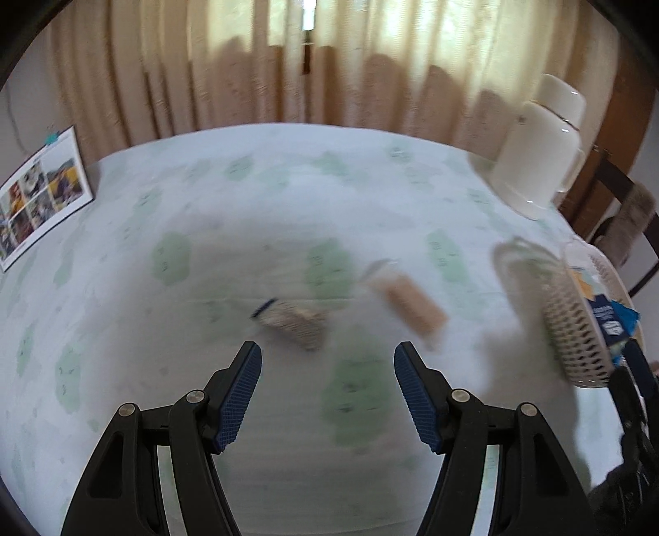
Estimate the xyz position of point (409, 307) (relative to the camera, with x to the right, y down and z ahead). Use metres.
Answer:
(0.060, 0.020, 0.180)

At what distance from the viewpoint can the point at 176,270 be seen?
20.2 cm

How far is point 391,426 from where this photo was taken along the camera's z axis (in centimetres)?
14.3

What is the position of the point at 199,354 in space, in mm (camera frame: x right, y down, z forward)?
(-93, 54, 161)

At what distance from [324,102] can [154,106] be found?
0.58 metres

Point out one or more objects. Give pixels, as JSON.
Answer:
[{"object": "photo card", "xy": [41, 198]}]

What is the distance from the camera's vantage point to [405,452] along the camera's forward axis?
0.434 ft

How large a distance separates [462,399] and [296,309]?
5.15 inches

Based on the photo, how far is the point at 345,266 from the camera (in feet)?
0.72

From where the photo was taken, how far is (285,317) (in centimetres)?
17.3

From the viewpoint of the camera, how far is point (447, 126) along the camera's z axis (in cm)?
72.6

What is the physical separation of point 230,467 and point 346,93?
0.81 meters

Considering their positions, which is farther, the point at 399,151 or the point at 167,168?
the point at 399,151

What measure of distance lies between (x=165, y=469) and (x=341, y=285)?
19.9 centimetres

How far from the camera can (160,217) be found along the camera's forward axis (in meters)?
0.24

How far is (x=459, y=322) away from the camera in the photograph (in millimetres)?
194

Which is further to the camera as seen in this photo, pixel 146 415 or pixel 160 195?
pixel 160 195

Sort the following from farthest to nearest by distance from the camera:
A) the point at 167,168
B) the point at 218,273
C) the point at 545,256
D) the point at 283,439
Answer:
the point at 167,168
the point at 545,256
the point at 218,273
the point at 283,439
